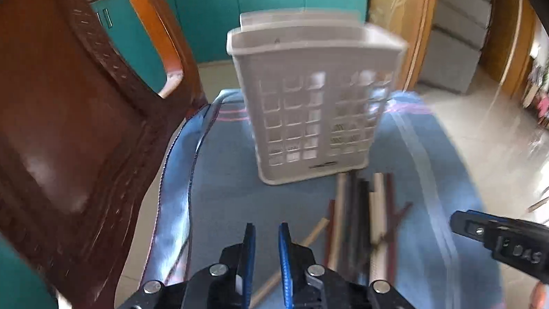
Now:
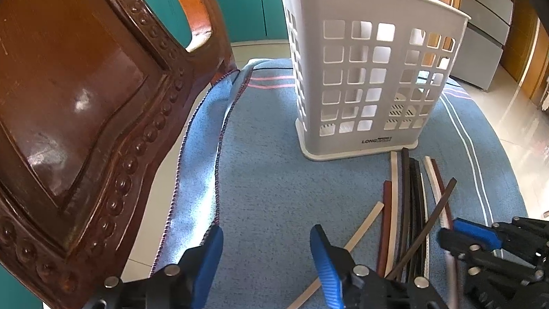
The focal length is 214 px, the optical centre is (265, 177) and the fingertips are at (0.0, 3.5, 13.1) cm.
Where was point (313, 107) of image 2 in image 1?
[261, 145]
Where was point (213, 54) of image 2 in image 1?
[185, 94]
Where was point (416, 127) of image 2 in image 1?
[362, 150]
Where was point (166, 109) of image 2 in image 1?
[147, 149]
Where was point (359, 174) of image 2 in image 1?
[308, 195]
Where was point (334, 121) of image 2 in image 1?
[280, 153]
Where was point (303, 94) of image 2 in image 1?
[254, 134]
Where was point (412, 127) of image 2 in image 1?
[358, 150]
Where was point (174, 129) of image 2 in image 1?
[155, 164]
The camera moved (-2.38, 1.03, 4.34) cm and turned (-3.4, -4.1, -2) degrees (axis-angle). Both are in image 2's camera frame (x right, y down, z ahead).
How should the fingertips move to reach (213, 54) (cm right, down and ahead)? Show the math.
Match in image 1: (185, 94)
Lens distortion: too large to triangulate
Depth by eye ≈ 19.9 cm
Right of the camera ≈ -5.7 cm
Down from the camera ≈ -13.4 cm
From the fingertips = (right, down, depth) - fingertips = (-5.7, -13.4, 19.9) - (0.0, 3.5, 13.1) = (-5.7, -16.9, 6.8) cm
If I closed now, would that point be between the fingertips? no
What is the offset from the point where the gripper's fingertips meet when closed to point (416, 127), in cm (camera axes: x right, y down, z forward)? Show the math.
Match in image 1: (362, 150)
Lens distortion: too large to triangulate
Depth by eye ≈ 16.7 cm
Right of the camera ≈ 14.8 cm
Down from the camera ≈ -4.9 cm
From the fingertips = (right, down, depth) - fingertips = (14.8, -4.9, 16.7) - (0.0, 3.5, 13.1) = (14.8, -8.4, 3.6) cm
If I closed now, would that point be between the fingertips? no
